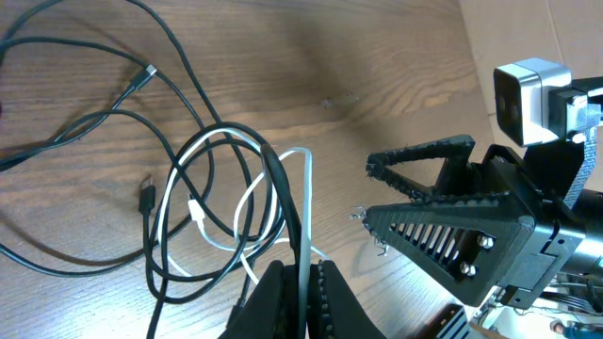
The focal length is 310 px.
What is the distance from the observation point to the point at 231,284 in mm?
353

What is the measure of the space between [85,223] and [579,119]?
371mm

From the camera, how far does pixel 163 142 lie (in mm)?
322

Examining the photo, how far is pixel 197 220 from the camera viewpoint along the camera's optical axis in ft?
1.091

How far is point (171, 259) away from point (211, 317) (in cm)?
8.1

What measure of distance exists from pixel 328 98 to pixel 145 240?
31.6 centimetres

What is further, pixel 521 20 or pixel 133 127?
pixel 521 20

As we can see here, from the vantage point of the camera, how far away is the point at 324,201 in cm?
44.5

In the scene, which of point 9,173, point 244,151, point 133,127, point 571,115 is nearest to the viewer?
point 571,115

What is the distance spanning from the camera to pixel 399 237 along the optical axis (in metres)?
0.180

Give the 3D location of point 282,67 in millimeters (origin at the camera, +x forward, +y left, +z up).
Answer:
(430, 30, 144)

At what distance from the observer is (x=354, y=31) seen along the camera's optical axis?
0.526 metres

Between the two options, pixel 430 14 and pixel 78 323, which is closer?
pixel 78 323

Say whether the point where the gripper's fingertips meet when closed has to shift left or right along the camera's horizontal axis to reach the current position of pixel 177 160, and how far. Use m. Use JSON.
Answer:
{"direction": "left", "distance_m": 0.131}

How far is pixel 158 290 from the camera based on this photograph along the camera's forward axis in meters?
0.309

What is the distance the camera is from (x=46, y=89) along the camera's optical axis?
0.903 ft

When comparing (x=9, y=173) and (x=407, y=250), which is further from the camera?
(x=9, y=173)

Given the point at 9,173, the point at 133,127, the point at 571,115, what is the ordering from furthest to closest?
1. the point at 133,127
2. the point at 9,173
3. the point at 571,115

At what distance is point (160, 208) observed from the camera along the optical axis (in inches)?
11.99

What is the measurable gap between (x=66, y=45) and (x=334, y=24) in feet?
1.202

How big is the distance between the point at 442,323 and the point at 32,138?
2.148 feet

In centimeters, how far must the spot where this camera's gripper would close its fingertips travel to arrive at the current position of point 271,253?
30.3

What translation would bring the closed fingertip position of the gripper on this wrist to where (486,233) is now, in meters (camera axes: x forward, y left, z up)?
(0.061, -0.095, 0.001)

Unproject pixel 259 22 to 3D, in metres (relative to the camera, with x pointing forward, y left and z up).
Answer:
(0.417, 0.060, 0.202)

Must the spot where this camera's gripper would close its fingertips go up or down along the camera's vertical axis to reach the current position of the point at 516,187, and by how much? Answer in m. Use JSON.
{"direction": "up", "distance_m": 0.023}

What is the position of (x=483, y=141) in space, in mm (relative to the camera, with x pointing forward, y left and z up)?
(753, -446, 70)

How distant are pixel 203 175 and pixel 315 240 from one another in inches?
7.02
